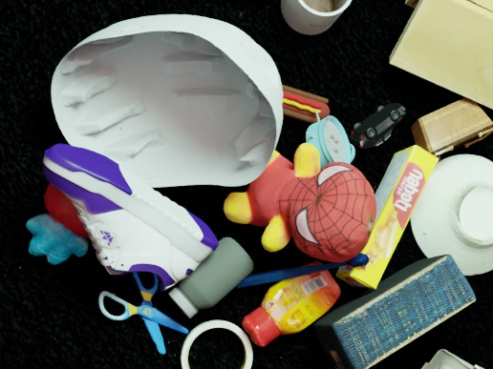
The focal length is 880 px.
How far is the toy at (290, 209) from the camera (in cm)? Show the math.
Opposite edges: (223, 203), (376, 203)
True size parallel to the image plane ≈ 19.8 cm
Size in the image = 376 - 223 = 153 px
Depth = focal length · true size / size in the image = 880 · 19.8 / 153 = 113.9 cm
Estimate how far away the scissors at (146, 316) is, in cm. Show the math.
Opposite edges: (99, 295), (188, 331)
True size parallel to the image plane ≈ 12.6 cm
Size in the image = √((188 - 99)² + (331 - 295)²) = 96 px
Depth = focal length · true size / size in the image = 880 · 12.6 / 96 = 115.5 cm
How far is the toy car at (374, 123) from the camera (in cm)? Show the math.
Opposite edges: (353, 144), (405, 108)
True size parallel to the image plane ≈ 9.0 cm
Size in the image = √((405 - 353)² + (144 - 108)²) = 63 px
Depth = focal length · true size / size in the image = 880 · 9.0 / 63 = 125.7 cm
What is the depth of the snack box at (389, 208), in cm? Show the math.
Opposite edges: (420, 146), (353, 285)
True size parallel to the image plane ≈ 21.2 cm
Size in the image = √((420 - 353)² + (285 - 146)²) = 154 px
Depth = focal length · true size / size in the image = 880 · 21.2 / 154 = 121.1 cm
